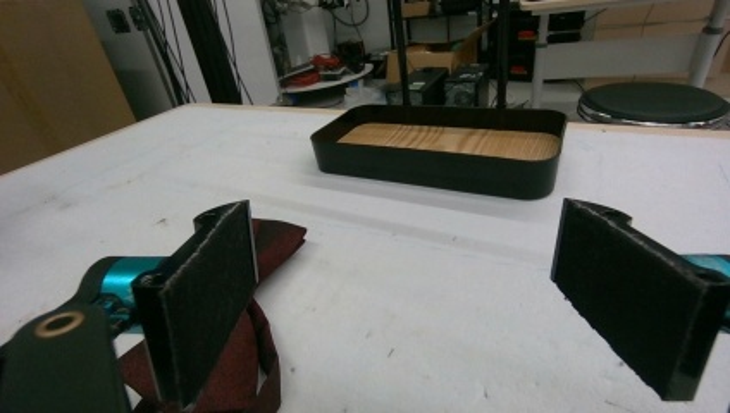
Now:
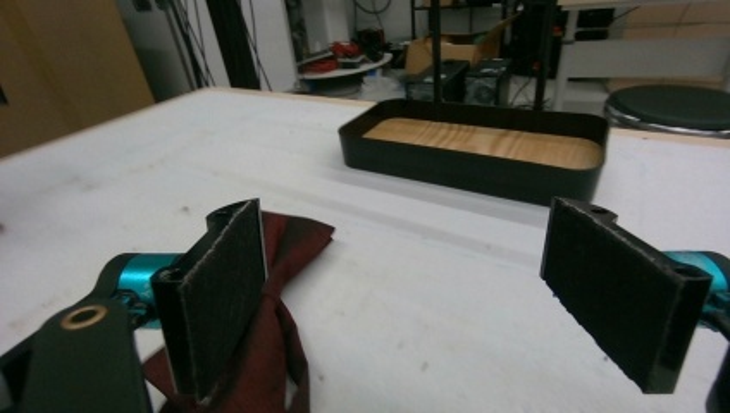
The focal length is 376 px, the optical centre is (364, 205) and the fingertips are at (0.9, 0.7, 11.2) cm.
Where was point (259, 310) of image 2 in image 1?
[240, 312]
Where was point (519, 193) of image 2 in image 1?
[483, 187]
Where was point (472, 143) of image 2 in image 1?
[441, 143]
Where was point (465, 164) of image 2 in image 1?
[433, 162]
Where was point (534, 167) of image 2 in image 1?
[498, 162]
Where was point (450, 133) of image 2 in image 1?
[420, 134]
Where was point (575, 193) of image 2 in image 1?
[537, 184]
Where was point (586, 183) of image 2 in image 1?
[546, 173]
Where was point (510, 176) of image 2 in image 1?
[475, 171]
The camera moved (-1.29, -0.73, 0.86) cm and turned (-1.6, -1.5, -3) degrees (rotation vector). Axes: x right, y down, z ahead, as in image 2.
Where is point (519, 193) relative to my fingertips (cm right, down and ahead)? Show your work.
Same point in image 1: (483, 187)
Lens distortion: small
Corrected for the turn = (483, 187) rotated by (1.6, 1.5, 3) degrees = (495, 183)
Parallax in x = 495 - 519 = -24 px
Pixels from centre = 495 - 364 = 131 px
Depth = (focal length * move right - pixels from centre * move ahead) / parallax = (376 * (-1.29) - 131 * 0.86) / (-24) = (-485.04 - 112.66) / (-24) = -597.7 / (-24) = 24.9 cm
Right of the camera = (x - centre x) * depth / focal length = (519 - 364) * 24.9 / 376 = 10.3 cm
Down from the camera = (y - centre y) * depth / focal length = (193 - 205) * 24.9 / 376 = -0.8 cm
Offset = (right, down, depth) - fingertips = (10.3, -0.8, 24.9) - (0.9, 0.7, 11.2) = (9.4, -1.5, 13.7) cm
Between the fingers? no
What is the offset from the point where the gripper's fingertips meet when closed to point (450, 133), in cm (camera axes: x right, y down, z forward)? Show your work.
Same point in image 1: (420, 134)
Lens distortion: small
Corrected for the turn = (420, 134) rotated by (1.6, 1.5, 3) degrees = (434, 126)
Parallax in x = 434 - 450 = -16 px
Pixels from centre = 434 - 364 = 70 px
Depth = (focal length * move right - pixels from centre * move ahead) / parallax = (376 * (-1.29) - 70 * 0.86) / (-16) = (-485.04 - 60.2) / (-16) = -545.24 / (-16) = 34.1 cm
Right of the camera = (x - centre x) * depth / focal length = (450 - 364) * 34.1 / 376 = 7.8 cm
Down from the camera = (y - centre y) * depth / focal length = (133 - 205) * 34.1 / 376 = -6.5 cm
Offset = (right, down, depth) - fingertips = (7.8, -6.5, 34.1) - (0.9, 0.7, 11.2) = (6.9, -7.2, 22.9) cm
Between the fingers? no
